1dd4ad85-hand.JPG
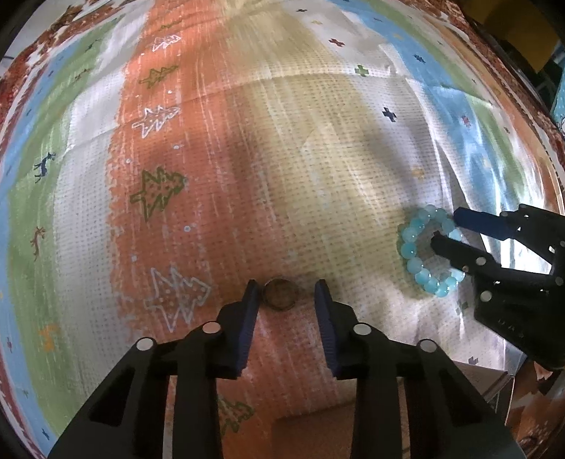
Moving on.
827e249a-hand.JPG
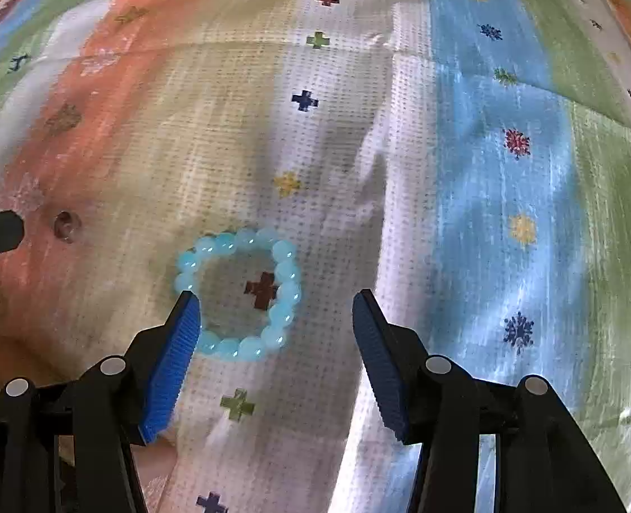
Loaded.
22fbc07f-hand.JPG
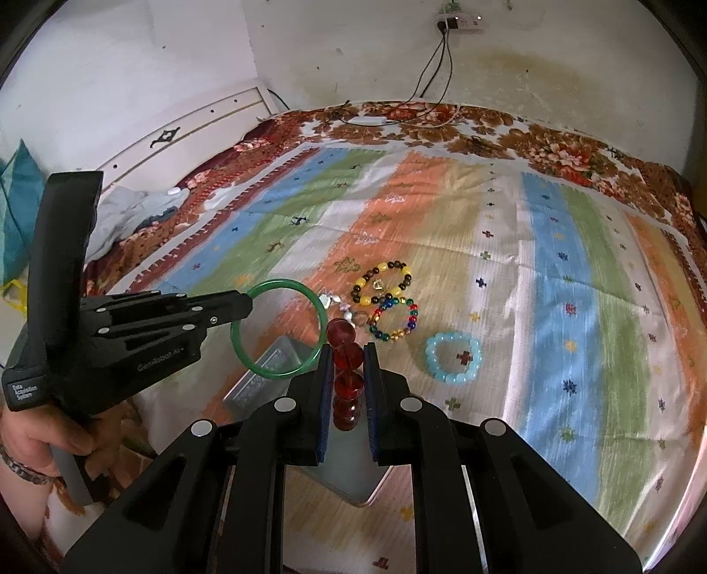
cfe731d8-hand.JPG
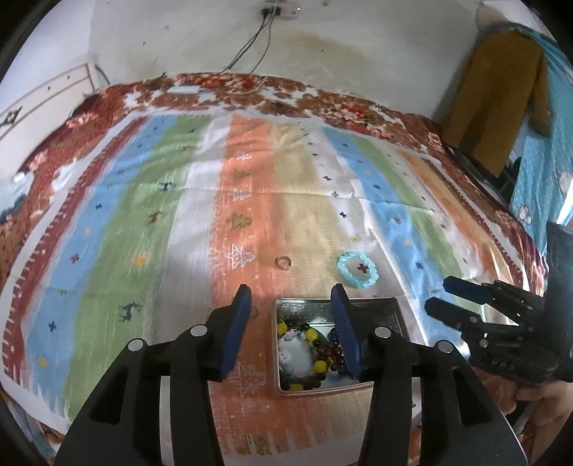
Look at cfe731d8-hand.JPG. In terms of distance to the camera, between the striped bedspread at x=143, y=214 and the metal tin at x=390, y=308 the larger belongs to the striped bedspread.
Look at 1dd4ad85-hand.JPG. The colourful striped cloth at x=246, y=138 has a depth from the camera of 14.4 centimeters.
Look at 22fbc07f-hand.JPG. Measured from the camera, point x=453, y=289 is 34.2 centimeters away.
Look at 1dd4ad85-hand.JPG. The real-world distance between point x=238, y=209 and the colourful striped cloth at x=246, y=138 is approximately 5.1 centimeters.
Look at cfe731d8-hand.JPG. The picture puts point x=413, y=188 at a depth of 59.1 centimeters.
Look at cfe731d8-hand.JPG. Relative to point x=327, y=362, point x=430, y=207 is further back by 33.4 centimeters.
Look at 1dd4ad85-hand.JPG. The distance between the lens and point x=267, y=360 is 11.3 centimeters.
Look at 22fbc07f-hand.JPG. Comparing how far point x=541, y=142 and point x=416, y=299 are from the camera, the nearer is point x=416, y=299.
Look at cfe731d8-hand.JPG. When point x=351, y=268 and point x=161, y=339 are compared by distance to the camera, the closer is point x=161, y=339.
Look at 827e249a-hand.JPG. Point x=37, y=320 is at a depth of 16.3 centimeters.
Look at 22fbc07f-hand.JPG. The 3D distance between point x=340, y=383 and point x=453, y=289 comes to 26.6 centimeters.
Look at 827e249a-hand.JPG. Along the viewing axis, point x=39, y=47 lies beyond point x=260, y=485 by 9.7 centimeters.
